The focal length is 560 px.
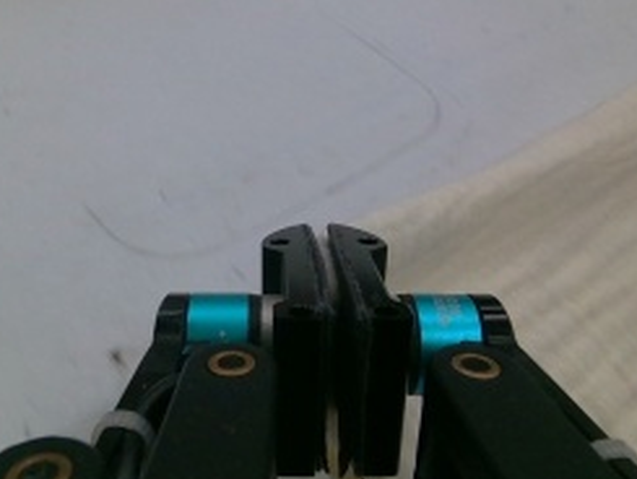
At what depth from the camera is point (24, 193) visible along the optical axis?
0.555 feet

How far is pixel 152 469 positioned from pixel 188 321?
3.2cm

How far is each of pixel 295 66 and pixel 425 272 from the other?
0.109 meters

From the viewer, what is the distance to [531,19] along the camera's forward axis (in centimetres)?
29.2

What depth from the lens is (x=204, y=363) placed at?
0.070 meters

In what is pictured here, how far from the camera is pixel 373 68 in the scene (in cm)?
24.2

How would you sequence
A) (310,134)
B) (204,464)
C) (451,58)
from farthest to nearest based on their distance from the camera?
1. (451,58)
2. (310,134)
3. (204,464)

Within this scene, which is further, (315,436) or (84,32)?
(84,32)

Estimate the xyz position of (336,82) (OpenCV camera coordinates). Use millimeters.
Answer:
(7, -64, 233)

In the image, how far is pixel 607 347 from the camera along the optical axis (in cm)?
16.7

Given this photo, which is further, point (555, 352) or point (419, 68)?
point (419, 68)

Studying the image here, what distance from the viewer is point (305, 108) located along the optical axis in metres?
0.218

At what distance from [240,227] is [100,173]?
52 millimetres

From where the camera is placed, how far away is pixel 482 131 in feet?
0.738

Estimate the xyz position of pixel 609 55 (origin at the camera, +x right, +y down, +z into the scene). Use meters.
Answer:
(0.135, -0.086, 0.277)

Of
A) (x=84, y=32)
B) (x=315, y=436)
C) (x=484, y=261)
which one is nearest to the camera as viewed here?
(x=315, y=436)

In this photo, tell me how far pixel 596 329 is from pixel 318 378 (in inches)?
4.74

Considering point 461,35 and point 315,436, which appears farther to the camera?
point 461,35

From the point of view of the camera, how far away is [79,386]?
0.133m

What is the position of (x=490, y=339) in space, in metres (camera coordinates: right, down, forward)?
(0.024, 0.014, 0.082)

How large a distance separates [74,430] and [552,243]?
15.3 centimetres

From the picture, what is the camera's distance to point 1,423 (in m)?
0.124

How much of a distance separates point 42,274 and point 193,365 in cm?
10.3
